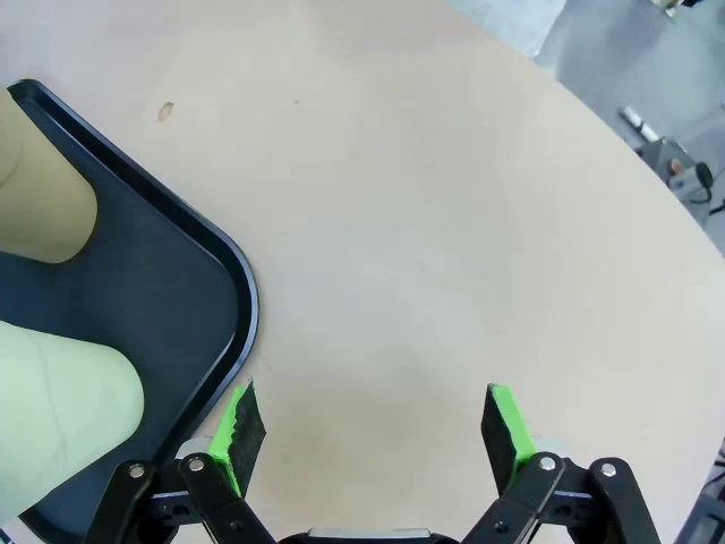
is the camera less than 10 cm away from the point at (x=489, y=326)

no

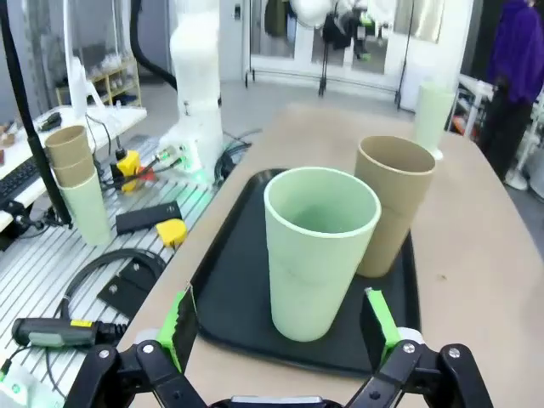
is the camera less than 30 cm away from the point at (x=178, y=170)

no

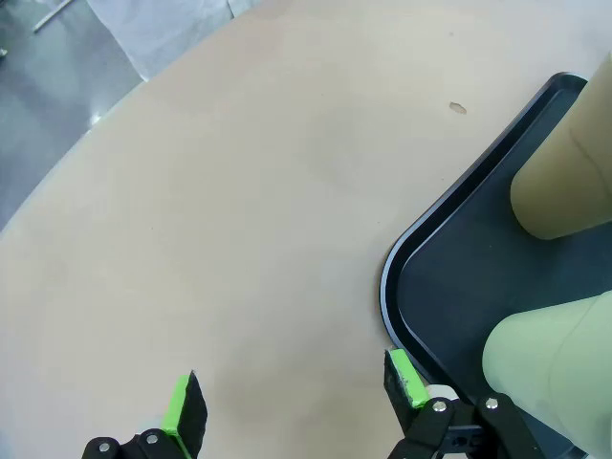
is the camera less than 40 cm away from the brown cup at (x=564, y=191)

yes

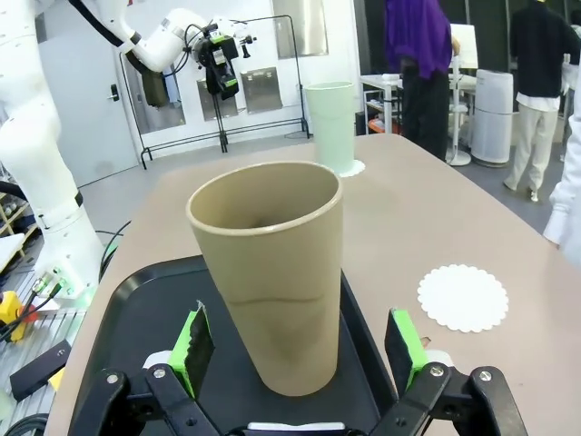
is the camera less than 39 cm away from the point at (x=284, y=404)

yes

